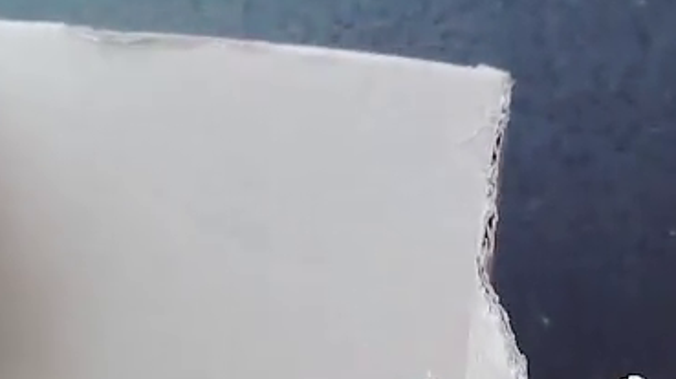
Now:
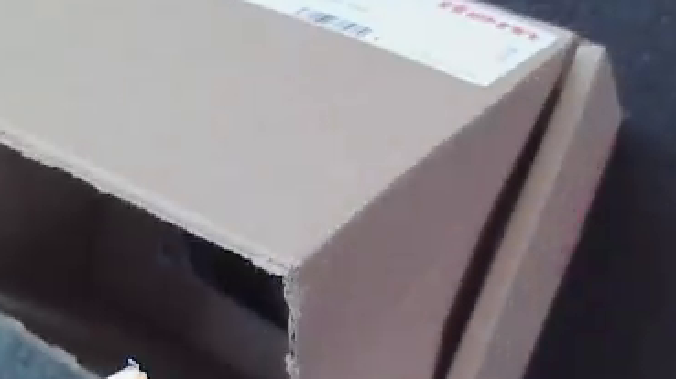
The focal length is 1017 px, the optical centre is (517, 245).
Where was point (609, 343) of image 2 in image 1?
out of view
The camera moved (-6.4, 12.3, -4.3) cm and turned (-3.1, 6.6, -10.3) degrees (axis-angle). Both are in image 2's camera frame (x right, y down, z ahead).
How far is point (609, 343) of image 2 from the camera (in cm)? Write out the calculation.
Same point in image 1: out of view, so can't triangulate
Depth ≈ 31.7 cm
